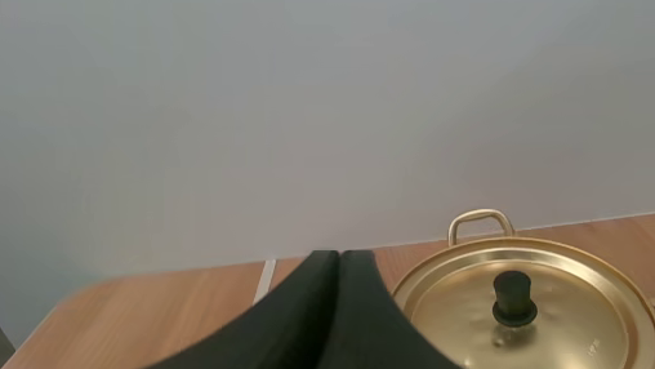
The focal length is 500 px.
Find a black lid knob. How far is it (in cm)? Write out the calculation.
Pixel: (513, 309)
Edge pixels: (515, 271), (515, 325)
Size in pixels = 325 - 271 = 54 px
True size: about 3.3 cm
Depth = focal length * true size / size in pixels = 500 * 3.3 / 54 = 30.6 cm
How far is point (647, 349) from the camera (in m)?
0.283
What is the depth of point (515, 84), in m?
0.462
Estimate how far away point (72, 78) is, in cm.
44.9
